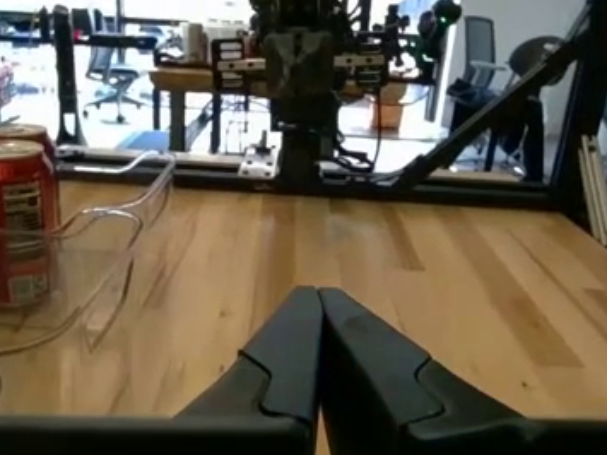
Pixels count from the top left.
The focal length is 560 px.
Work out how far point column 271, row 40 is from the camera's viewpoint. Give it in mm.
532 millimetres

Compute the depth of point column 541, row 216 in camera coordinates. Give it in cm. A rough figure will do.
65 centimetres

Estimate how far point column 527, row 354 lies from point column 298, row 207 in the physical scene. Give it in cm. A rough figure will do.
29 centimetres

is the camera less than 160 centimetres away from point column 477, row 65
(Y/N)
N

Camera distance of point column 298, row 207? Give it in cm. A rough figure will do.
60 centimetres

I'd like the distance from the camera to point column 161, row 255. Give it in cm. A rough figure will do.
48 centimetres

